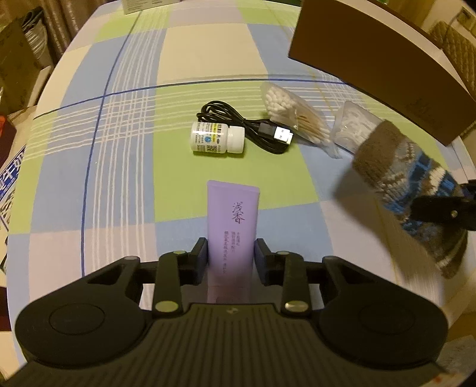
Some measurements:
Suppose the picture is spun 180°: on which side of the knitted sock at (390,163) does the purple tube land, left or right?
right
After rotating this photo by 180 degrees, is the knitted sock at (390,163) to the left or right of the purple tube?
left
